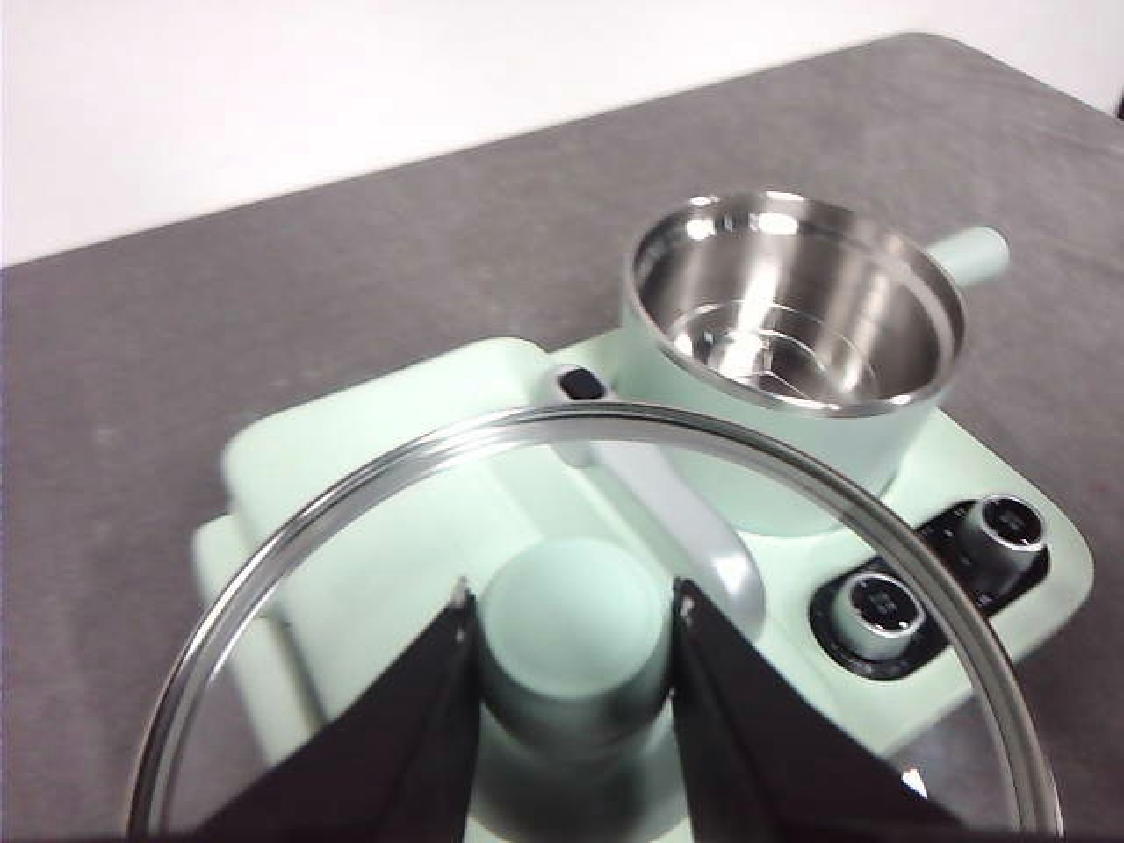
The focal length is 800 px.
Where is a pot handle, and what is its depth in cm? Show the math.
Pixel: (973, 255)
Endpoints: (960, 233), (981, 279)
Size in the image = sqrt((981 - 960)**2 + (279 - 233)**2) = 51 px
Physical size ~ 2.9 cm
Distance = focal length * physical size / size in the image = 800 * 2.9 / 51 = 45.5 cm
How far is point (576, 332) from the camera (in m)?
0.555
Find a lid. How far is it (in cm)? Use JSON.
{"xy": [536, 562], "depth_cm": 12.5}
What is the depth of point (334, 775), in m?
0.075
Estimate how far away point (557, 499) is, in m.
0.350
